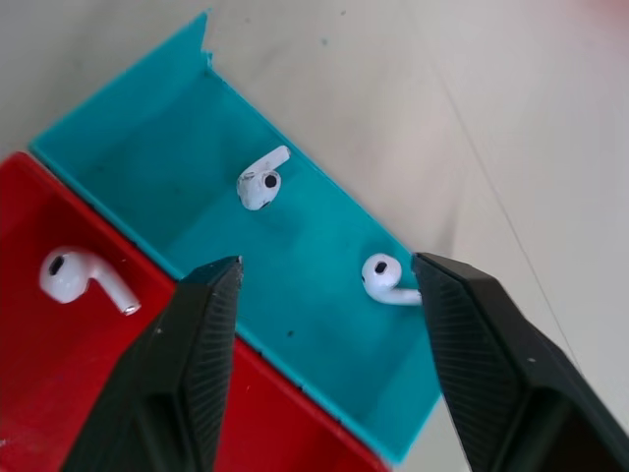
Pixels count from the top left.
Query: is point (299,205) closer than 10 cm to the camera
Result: No
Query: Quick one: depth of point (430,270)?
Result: 9.1 cm
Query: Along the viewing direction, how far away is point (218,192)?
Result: 22.3 cm
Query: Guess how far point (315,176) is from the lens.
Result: 24.0 cm
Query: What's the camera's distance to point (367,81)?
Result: 27.4 cm
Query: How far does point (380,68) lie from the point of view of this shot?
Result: 27.9 cm
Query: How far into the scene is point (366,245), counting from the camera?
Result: 23.8 cm
